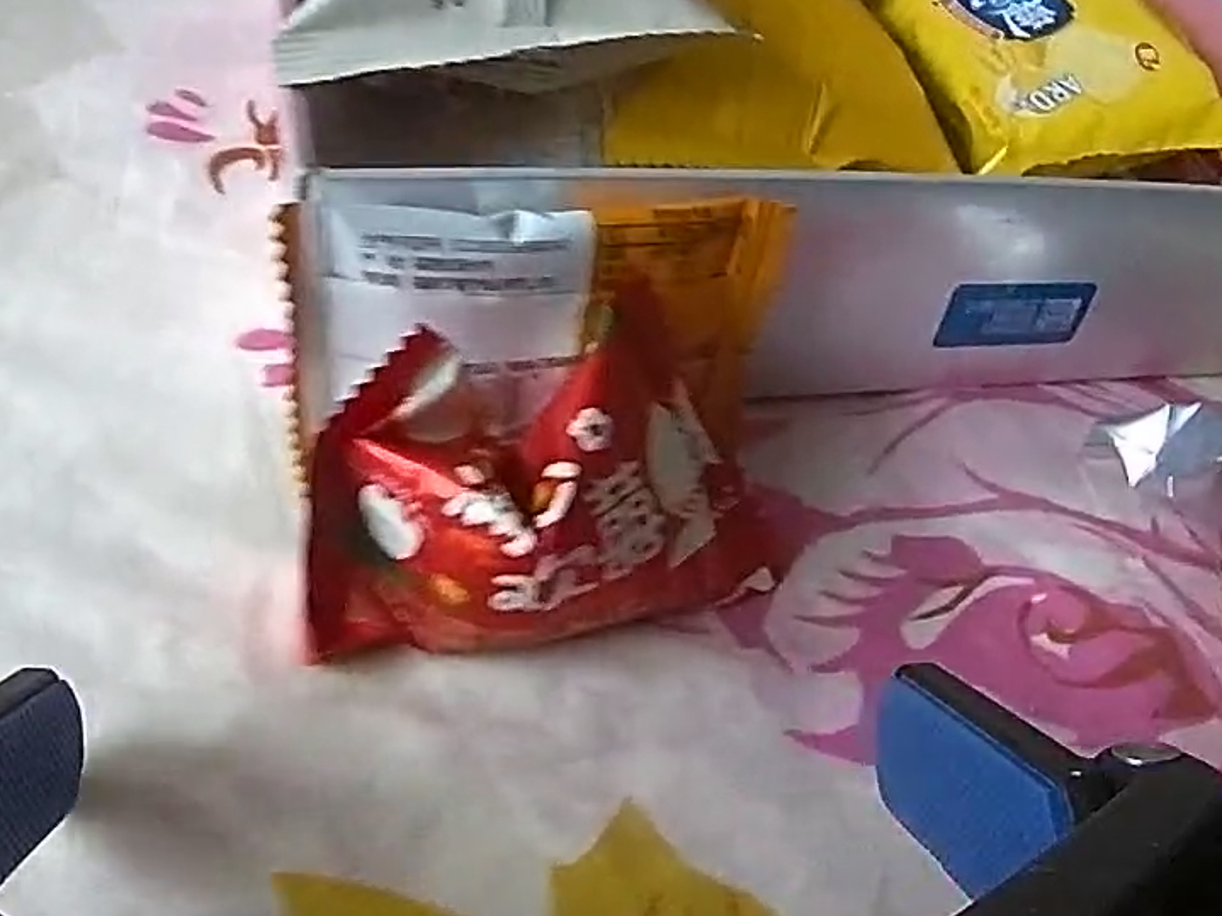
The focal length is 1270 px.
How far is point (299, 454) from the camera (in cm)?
19.1
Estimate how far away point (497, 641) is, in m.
0.169
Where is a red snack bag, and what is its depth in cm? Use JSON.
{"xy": [449, 542], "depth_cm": 16.1}
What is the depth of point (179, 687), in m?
0.164
